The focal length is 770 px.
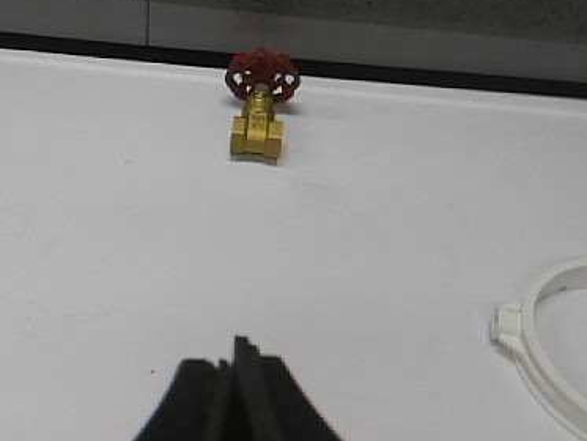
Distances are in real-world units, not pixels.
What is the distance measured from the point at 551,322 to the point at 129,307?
23.8 centimetres

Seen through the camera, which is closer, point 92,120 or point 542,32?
point 92,120

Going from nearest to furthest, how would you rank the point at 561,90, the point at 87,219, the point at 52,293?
the point at 52,293 → the point at 87,219 → the point at 561,90

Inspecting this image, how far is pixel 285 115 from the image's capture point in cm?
55.5

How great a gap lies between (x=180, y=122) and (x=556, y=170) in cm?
26.1

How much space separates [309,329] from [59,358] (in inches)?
5.28

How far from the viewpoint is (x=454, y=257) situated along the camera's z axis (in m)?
0.48

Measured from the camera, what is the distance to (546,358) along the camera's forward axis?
41.1 centimetres

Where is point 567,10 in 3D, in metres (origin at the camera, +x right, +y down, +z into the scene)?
(0.187, -0.145, 0.556)

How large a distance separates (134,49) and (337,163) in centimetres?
18.6

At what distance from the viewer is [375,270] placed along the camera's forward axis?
1.517 feet

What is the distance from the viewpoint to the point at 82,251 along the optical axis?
439 millimetres

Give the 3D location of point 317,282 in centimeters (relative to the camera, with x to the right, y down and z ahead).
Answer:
(1.4, 3.6, 44.9)

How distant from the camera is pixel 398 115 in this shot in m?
0.57

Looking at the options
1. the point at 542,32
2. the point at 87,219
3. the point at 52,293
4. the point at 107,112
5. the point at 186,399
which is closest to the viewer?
the point at 186,399

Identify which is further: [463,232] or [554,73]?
[554,73]

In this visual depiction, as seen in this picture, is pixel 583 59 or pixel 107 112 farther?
pixel 583 59

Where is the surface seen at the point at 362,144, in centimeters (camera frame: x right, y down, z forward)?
(4.8, -5.3, 54.3)

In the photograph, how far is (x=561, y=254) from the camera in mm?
494

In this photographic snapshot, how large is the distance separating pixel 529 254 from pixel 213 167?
0.20 m

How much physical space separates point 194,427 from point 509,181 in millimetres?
467

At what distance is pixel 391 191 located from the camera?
1.685 feet

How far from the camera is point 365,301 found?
0.44 meters
